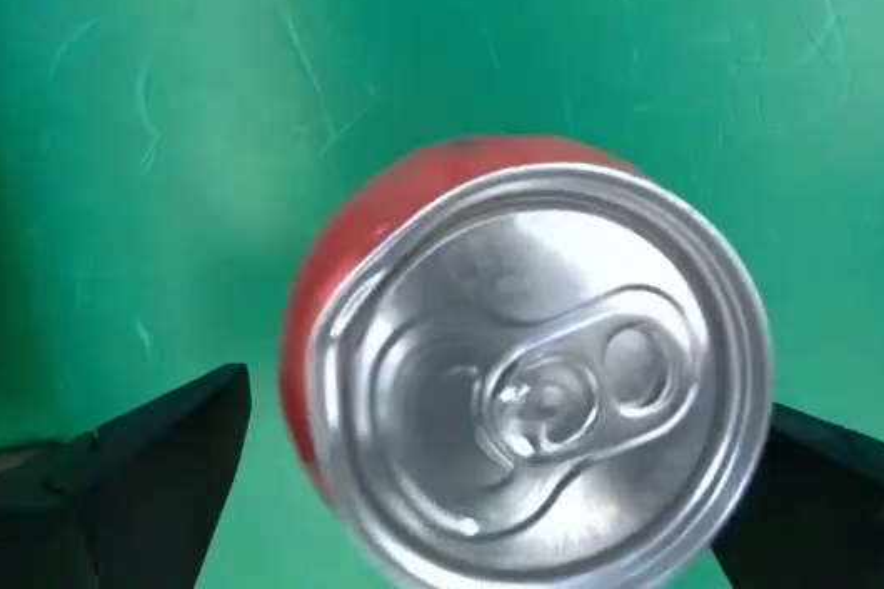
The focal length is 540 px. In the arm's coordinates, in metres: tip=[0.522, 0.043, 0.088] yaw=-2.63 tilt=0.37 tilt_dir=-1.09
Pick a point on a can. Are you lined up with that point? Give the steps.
Can: pixel (524, 364)
Going straight down, the gripper lands at: (448, 388)
Offset right in the image ≈ 0.007 m
Offset up in the image ≈ 0.009 m
Image right, in the arm's axes = (cos(yaw), sin(yaw)) = (cos(-2.63), sin(-2.63)) = (-0.872, -0.490)
Image up, in the arm's axes = (-sin(yaw), cos(yaw)) = (0.490, -0.872)
Move = offset right · image right + offset up · image up = 0.007 · (-0.872, -0.490) + 0.009 · (0.490, -0.872) = (-0.002, -0.011) m
Target = tip + move = (0.522, 0.043) + (-0.002, -0.011) = (0.520, 0.032) m
Distance to move = √((-0.002)² + (-0.011)²) = 0.011 m
Lined up (within 0.02 m)? 0.011 < 0.02, so yes
